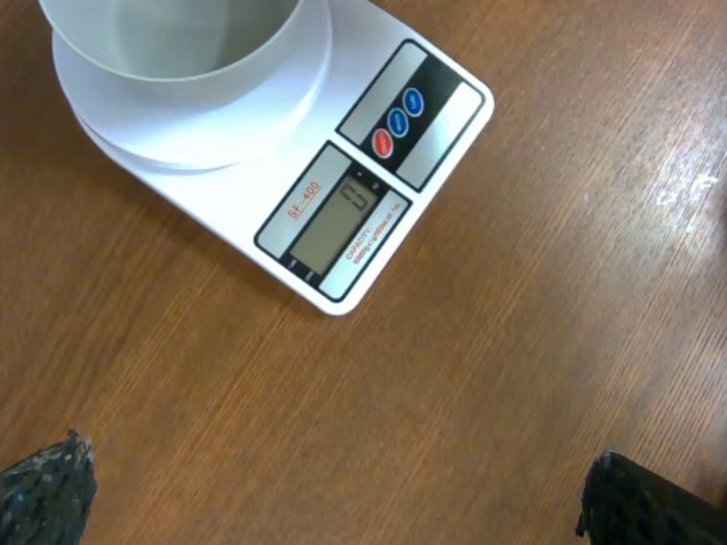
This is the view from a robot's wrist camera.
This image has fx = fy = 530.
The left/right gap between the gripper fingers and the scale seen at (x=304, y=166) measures 2.2 cm to the left.
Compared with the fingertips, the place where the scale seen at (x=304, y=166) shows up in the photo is higher.
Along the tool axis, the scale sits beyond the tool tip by 20.7 cm.
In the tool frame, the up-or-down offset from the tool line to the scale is 0.8 cm up.
